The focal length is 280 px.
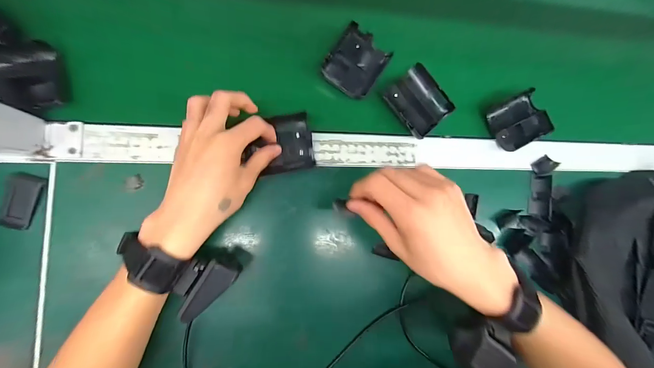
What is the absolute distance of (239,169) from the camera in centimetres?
27.1

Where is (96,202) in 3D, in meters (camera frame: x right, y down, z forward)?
(-0.257, 0.021, 0.310)

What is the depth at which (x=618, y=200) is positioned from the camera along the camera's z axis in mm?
369

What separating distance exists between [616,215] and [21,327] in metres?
0.686

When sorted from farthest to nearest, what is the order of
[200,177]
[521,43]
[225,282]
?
[521,43]
[225,282]
[200,177]

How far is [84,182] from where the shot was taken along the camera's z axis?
1.003 ft

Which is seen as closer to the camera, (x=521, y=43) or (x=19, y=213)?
(x=19, y=213)

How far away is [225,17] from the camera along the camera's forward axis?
432mm

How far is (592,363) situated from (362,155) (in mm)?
302

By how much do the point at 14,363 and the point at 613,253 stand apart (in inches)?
27.22

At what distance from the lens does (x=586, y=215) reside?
357mm

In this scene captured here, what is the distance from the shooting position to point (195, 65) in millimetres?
419

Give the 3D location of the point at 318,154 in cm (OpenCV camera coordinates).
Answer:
(-1.0, -3.7, 34.8)

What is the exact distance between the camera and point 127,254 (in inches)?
9.44

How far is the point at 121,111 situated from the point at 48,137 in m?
0.075

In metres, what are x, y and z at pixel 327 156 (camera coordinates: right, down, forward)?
(0.000, -0.035, 0.349)

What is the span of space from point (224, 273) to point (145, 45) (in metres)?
0.312

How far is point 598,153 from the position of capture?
1.594 ft

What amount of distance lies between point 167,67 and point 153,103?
5.7cm

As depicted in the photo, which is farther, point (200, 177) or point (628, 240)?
point (628, 240)

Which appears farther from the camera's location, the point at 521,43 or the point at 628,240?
the point at 521,43

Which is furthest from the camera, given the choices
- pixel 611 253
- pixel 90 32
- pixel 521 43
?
pixel 521 43

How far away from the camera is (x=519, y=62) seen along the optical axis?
3.132ft
